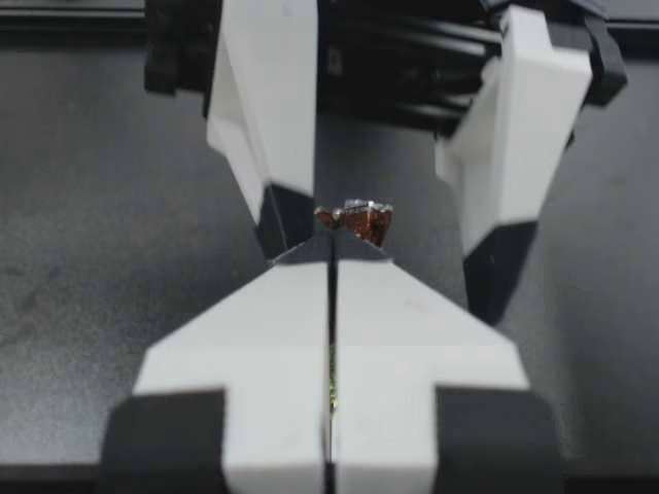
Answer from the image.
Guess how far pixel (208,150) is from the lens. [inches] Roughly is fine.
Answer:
about 19 inches
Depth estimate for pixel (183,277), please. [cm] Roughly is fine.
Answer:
about 41 centimeters
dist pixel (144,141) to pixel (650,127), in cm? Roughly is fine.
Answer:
about 39 centimeters
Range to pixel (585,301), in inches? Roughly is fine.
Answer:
about 16 inches
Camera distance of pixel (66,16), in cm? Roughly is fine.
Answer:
about 58 centimeters
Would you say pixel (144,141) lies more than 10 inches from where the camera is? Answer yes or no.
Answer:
yes
